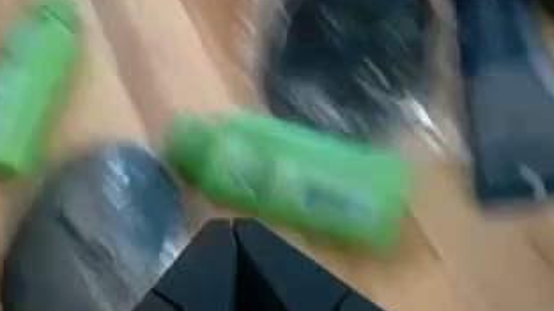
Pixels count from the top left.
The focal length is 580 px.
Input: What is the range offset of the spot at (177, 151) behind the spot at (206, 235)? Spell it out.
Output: Six inches.
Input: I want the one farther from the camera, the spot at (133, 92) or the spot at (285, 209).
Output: The spot at (133, 92).
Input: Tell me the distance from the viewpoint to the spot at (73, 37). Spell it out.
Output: Eleven inches.
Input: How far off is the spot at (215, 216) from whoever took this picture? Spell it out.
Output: Ten inches.
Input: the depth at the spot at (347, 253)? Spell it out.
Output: Nine inches.
